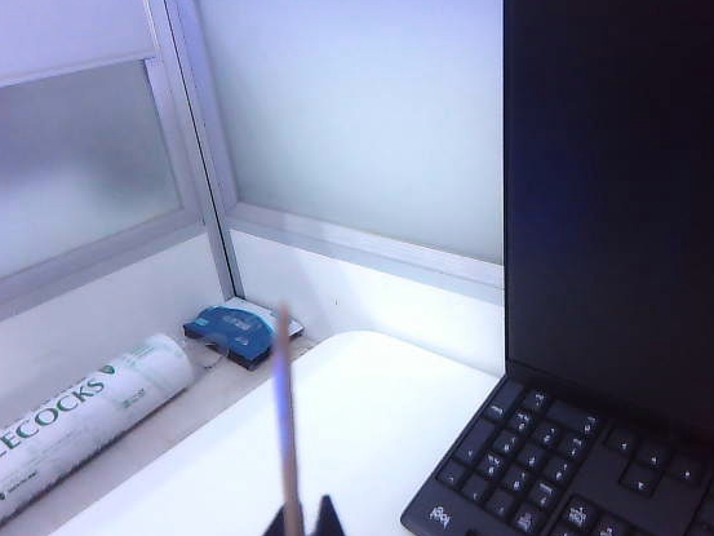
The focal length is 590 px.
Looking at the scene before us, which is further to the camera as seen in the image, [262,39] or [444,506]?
[262,39]

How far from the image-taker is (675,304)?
32.4 cm

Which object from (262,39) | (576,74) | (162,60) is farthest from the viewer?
(162,60)

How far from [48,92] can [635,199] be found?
1.832 feet

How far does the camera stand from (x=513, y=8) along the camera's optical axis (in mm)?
318

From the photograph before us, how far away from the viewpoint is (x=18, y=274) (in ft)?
2.014

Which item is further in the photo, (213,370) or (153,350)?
(213,370)

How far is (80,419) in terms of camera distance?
0.565 m

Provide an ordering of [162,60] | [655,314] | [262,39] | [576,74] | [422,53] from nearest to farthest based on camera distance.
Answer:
[576,74], [655,314], [422,53], [262,39], [162,60]

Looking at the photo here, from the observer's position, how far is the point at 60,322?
0.646m

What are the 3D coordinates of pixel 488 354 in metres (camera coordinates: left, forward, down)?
(-0.124, 0.549, 0.081)

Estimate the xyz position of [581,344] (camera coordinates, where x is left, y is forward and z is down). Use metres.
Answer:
(-0.146, 0.380, 0.050)

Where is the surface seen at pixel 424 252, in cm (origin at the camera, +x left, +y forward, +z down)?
(-6.5, 56.3, -1.5)

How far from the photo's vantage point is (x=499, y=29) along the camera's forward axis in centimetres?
43.1

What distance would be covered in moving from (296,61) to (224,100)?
14.3 centimetres

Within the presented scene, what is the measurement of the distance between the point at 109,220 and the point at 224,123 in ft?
0.573

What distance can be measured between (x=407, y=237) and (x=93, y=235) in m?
0.360

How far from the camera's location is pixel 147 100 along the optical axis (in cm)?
68.5

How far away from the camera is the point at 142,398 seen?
611 mm

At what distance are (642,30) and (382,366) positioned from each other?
0.382 metres

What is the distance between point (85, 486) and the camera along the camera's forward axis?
0.563 m

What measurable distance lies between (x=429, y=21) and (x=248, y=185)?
34.1 cm

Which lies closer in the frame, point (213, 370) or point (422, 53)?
point (422, 53)
